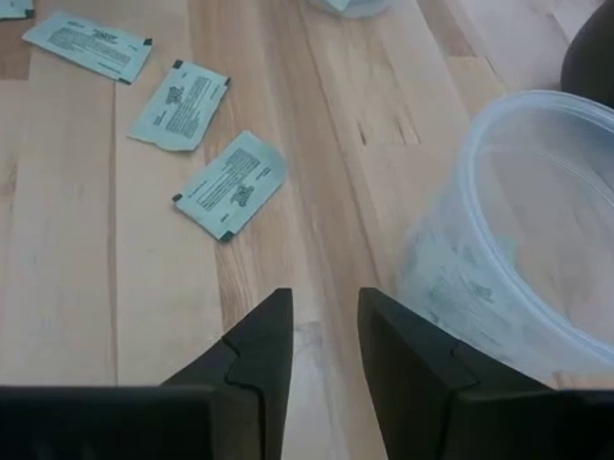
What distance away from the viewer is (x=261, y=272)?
0.196m

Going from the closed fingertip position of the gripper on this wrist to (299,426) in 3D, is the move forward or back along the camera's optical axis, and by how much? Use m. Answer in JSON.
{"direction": "forward", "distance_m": 0.060}

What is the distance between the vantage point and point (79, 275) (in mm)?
175

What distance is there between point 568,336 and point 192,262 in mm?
145

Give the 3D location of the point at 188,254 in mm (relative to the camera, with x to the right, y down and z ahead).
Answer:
(-55, 12, 191)

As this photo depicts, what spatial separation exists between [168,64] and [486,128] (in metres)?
0.181

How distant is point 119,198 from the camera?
19.5 cm

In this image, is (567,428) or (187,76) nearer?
(567,428)

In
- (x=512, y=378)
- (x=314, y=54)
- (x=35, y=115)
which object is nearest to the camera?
(x=512, y=378)

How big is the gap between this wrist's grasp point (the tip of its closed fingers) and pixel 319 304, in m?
0.087

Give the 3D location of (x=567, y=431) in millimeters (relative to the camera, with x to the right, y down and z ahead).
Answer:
(24, 19, 39)

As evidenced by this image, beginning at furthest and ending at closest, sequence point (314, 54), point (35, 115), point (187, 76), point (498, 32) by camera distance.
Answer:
point (498, 32) → point (314, 54) → point (187, 76) → point (35, 115)

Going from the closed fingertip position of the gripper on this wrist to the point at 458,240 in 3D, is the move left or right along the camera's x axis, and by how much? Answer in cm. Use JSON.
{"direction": "right", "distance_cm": 4.4}

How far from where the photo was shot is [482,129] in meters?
0.148

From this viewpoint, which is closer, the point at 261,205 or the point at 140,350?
the point at 140,350

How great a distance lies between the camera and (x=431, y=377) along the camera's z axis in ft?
0.213

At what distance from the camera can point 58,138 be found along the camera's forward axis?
202mm

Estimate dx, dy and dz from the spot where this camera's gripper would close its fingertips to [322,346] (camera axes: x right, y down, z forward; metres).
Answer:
(0.002, 0.033, 0.077)

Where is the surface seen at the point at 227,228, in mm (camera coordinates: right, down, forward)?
(-39, -1, 201)

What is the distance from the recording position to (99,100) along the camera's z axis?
0.218 m

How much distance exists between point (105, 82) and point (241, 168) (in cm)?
9.1

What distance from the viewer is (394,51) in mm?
294

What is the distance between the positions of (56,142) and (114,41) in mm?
76

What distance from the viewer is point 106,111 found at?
0.216 meters

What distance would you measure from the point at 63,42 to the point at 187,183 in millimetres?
115

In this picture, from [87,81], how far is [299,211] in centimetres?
13.7

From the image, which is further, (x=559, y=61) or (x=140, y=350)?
(x=559, y=61)
